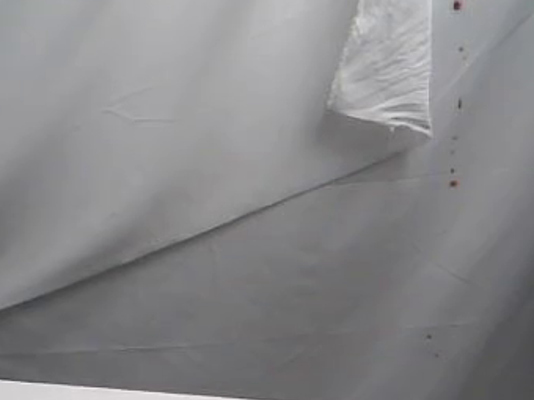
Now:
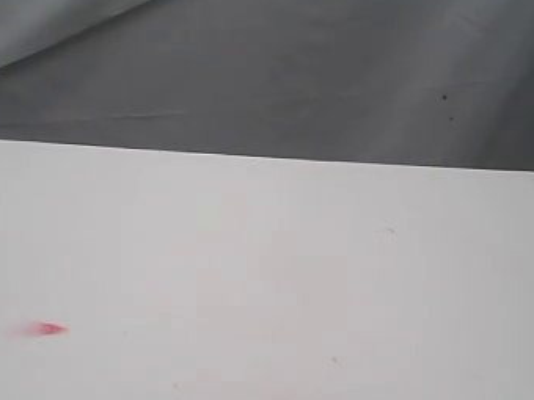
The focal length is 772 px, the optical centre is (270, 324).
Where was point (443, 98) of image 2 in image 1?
[428, 339]
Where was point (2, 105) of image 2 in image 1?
[12, 338]
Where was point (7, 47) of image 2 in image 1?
[23, 287]
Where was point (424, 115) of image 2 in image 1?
[411, 354]
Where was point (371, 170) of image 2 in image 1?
out of view
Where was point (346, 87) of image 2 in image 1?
[337, 327]
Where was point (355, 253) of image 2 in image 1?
out of view
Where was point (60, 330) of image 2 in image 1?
out of view
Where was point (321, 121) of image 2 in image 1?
[314, 357]
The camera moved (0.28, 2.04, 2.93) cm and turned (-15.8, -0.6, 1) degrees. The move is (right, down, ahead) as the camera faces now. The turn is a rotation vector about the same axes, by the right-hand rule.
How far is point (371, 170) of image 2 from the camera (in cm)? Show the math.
Same point in image 1: out of view, so can't triangulate
Estimated depth ~ 66.5 cm
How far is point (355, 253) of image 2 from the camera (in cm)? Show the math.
Same point in image 1: out of view, so can't triangulate
Estimated depth ~ 54.3 cm
